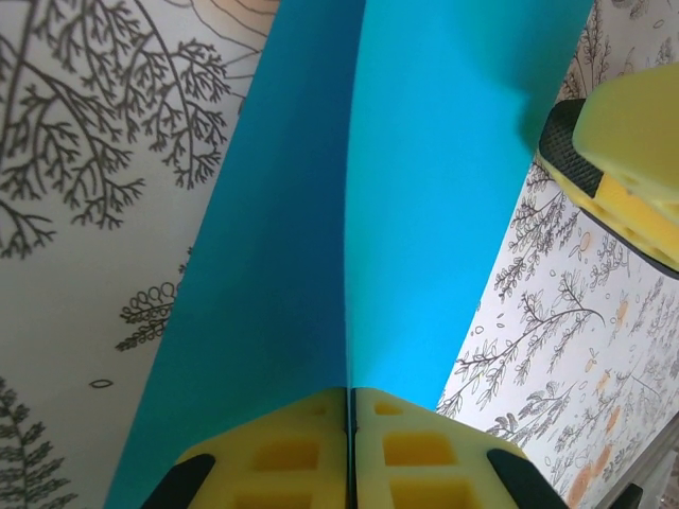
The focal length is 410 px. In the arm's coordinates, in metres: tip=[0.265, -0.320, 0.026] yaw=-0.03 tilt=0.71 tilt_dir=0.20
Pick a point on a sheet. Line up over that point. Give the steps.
Sheet: at (435, 180)
Where the gripper would land: (322, 385)
Offset right in the image ≈ 0.036 m
Offset up in the image ≈ 0.046 m
Image right, in the arm's axes = (cos(yaw), sin(yaw)) = (cos(-0.03), sin(-0.03)) = (1.000, -0.030)
Image up, in the arm's axes = (-sin(yaw), cos(yaw)) = (0.030, 1.000)
Move = offset right × image right + offset up × image up = 0.036 × (1.000, -0.030) + 0.046 × (0.030, 1.000) = (0.037, 0.045) m
Target = tip + move = (0.265, -0.320) + (0.037, 0.045) = (0.302, -0.275) m
Length of the move = √(0.037² + 0.045²) = 0.058 m
Lined up already (within 0.02 m)? 0.058 ≥ 0.02, so no
